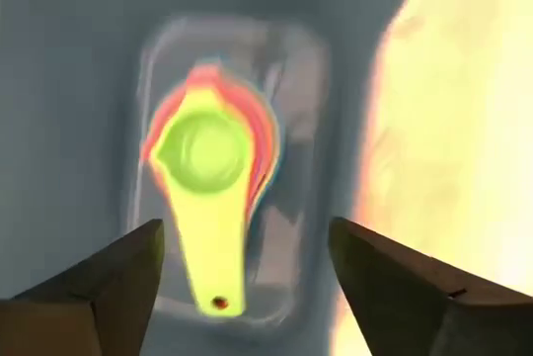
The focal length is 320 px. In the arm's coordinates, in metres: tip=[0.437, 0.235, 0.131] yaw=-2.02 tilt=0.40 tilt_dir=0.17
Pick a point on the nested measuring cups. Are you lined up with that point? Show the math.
Nested measuring cups: pixel (209, 157)
Going straight down, the gripper lands at: (277, 202)
Offset right in the picture ≈ -0.029 m
Offset up in the picture ≈ 0.029 m
Picture right, in the arm's axes = (cos(yaw), sin(yaw)) = (cos(-2.02), sin(-2.02)) = (-0.434, -0.901)
Picture up, in the arm's axes = (-sin(yaw), cos(yaw)) = (0.901, -0.434)
Move = offset right × picture right + offset up × picture up = -0.029 × (-0.434, -0.901) + 0.029 × (0.901, -0.434) = (0.039, 0.014) m
Goal = tip + move = (0.437, 0.235) + (0.039, 0.014) = (0.476, 0.249) m
Length of the move = √(0.039² + 0.014²) = 0.041 m
Lined up (within 0.02 m)? 0.041 ≥ 0.02, so no
